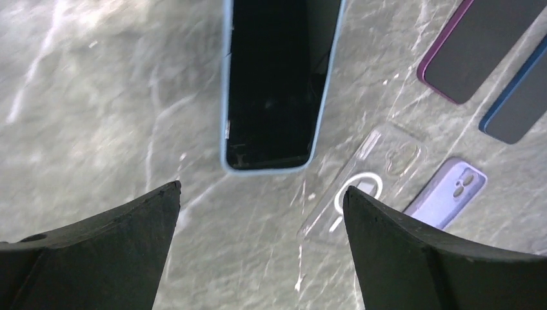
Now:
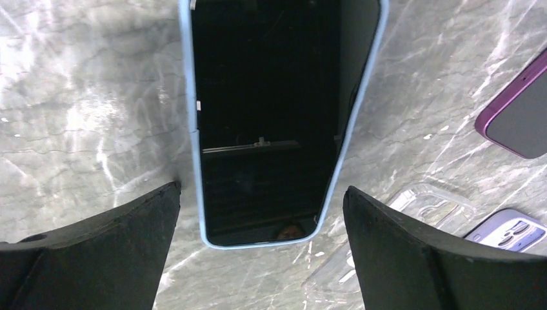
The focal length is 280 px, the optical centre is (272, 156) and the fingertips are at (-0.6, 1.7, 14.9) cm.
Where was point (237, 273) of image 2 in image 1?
[244, 214]
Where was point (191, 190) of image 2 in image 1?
[215, 118]
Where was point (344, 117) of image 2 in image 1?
[317, 63]
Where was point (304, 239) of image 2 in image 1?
[299, 168]
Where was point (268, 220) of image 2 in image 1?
[274, 147]
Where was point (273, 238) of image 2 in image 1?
[276, 165]
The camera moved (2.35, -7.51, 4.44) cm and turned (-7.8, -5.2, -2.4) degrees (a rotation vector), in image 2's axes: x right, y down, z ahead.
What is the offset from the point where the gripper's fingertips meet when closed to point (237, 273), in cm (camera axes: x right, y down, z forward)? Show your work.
Match in image 1: (244, 214)
Lens distortion: small
With the camera's turn undone = (244, 214) rotated by (7.8, 5.2, 2.4) degrees = (268, 174)
Parallax in y = 174 - 273 = -99 px
Pixels from centre = 174 - 156 = 18 px
Depth = (focal length * move down - pixels from centre * move ahead) / parallax = (280 * (-7.51) - 18 * 4.44) / (-99) = (-2102.8 - 79.92) / (-99) = -2182.72 / (-99) = 22.0 cm
Right of the camera = (x - centre x) * depth / focal length = (237 - 272) * 22.0 / 280 = -2.8 cm
Down from the camera = (y - centre y) * depth / focal length = (273 - 156) * 22.0 / 280 = 9.2 cm
Offset = (right, down, depth) - fingertips = (-2.8, 9.2, 22.0) - (-0.6, 1.7, 14.9) = (-2.2, 7.5, 7.1) cm
Would the fingertips close on that exact spot? no
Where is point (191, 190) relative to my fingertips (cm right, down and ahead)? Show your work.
Match in image 1: (215, 118)
Lens distortion: small
With the camera's turn undone = (215, 118) rotated by (7.8, 5.2, 2.4) degrees = (242, 77)
Parallax in y = 77 - 190 = -113 px
Pixels from centre = 77 - 156 = -79 px
Depth = (focal length * move down - pixels from centre * move ahead) / parallax = (280 * (-7.51) - (-79) * 4.44) / (-113) = (-2102.8 - (-350.76)) / (-113) = -1752.04 / (-113) = 15.5 cm
Right of the camera = (x - centre x) * depth / focal length = (191 - 272) * 15.5 / 280 = -4.5 cm
Down from the camera = (y - centre y) * depth / focal length = (190 - 156) * 15.5 / 280 = 1.9 cm
Offset = (right, down, depth) - fingertips = (-4.5, 1.9, 15.5) - (-0.6, 1.7, 14.9) = (-3.9, 0.2, 0.6) cm
Would the fingertips close on that exact spot? maybe
